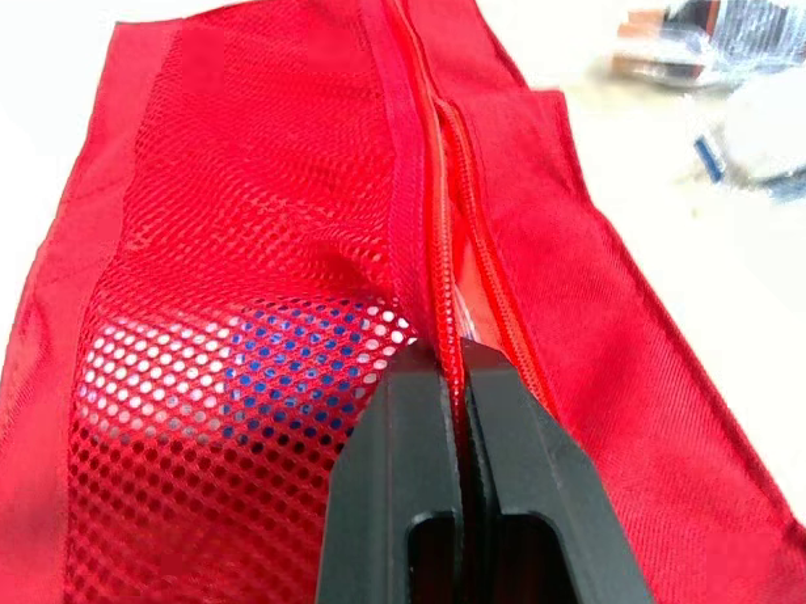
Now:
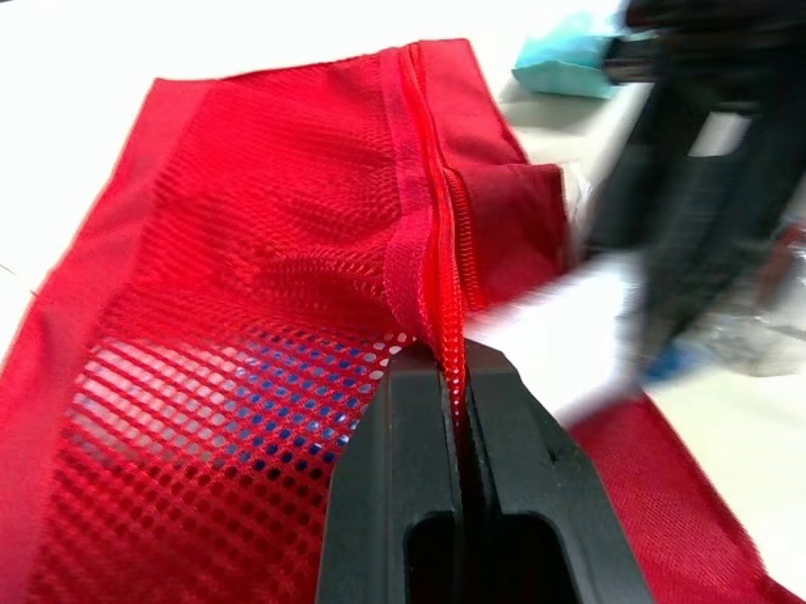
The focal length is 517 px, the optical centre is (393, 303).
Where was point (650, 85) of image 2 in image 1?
out of view
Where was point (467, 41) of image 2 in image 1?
out of view
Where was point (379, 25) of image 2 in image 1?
out of view
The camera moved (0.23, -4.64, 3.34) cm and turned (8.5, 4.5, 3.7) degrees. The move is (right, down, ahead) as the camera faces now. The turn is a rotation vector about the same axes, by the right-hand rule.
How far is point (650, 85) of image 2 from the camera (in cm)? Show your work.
In image 1: out of view, so can't triangulate
Depth by eye ≈ 11.8 cm
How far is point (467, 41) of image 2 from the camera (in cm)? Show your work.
In image 1: out of view, so can't triangulate
Depth by eye ≈ 23.4 cm
